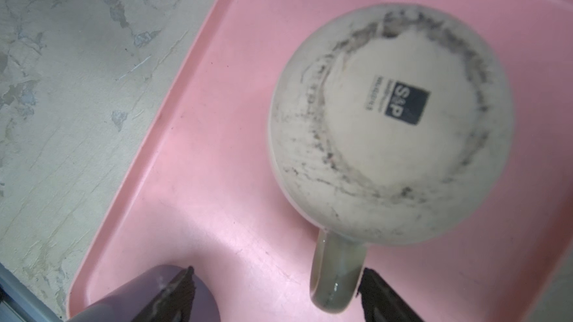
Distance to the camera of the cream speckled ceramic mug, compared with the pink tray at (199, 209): closer.
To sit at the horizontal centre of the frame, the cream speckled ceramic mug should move left.
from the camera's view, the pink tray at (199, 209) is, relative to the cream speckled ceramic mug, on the left.
